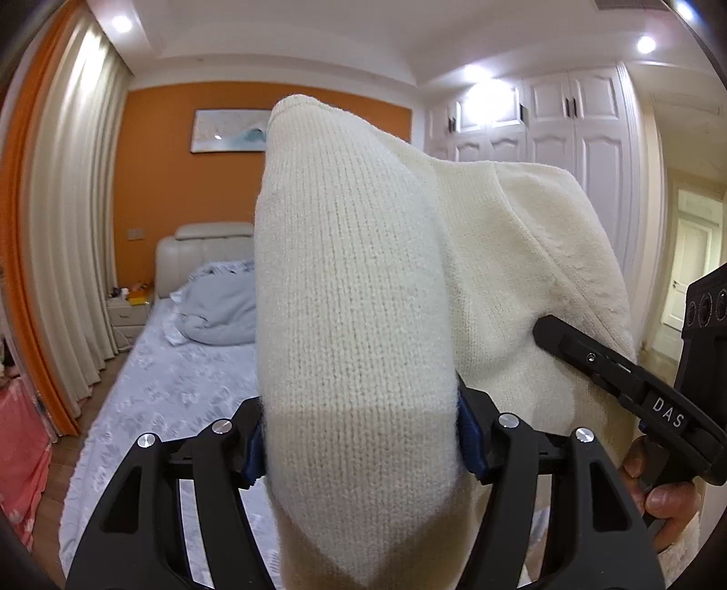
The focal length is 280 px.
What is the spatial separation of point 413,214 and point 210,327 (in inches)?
51.62

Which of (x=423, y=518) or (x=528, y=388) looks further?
(x=528, y=388)

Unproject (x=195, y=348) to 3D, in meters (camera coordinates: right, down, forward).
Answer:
(-0.754, 0.237, 1.087)

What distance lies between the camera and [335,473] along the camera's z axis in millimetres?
72

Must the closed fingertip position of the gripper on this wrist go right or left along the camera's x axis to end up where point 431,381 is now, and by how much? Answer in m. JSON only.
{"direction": "right", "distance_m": 0.022}

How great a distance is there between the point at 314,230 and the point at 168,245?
2.140 metres

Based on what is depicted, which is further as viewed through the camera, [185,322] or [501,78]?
[501,78]

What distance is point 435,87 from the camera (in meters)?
2.140

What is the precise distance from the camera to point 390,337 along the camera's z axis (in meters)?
0.086

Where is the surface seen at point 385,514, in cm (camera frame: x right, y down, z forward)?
(0.7, 7.1, 7.0)

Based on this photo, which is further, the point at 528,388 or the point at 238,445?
the point at 528,388

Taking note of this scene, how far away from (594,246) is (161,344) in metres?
1.452

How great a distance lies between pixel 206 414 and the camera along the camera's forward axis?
0.722 meters

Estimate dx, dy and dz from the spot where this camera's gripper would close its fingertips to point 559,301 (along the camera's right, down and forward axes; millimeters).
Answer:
(124, -31, 15)

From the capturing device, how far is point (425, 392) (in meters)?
0.084

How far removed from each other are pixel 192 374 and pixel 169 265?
1.155 meters

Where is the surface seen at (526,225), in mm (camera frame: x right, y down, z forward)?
(107, -46, 156)

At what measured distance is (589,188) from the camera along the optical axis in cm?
123.5

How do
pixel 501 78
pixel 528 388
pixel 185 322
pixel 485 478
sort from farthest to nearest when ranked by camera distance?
pixel 501 78 → pixel 185 322 → pixel 528 388 → pixel 485 478

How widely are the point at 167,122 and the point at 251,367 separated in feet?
6.997

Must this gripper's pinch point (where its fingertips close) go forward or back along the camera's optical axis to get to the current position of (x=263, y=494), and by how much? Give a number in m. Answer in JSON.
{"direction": "forward", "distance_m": 0.368}

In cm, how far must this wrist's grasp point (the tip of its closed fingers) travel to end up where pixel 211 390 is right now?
94.0

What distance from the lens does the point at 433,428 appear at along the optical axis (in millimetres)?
81

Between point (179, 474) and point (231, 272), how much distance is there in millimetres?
1732

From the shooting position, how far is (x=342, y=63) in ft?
6.270

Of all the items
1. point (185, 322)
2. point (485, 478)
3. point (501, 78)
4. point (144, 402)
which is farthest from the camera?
point (501, 78)

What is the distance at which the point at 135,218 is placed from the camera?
65.01 inches
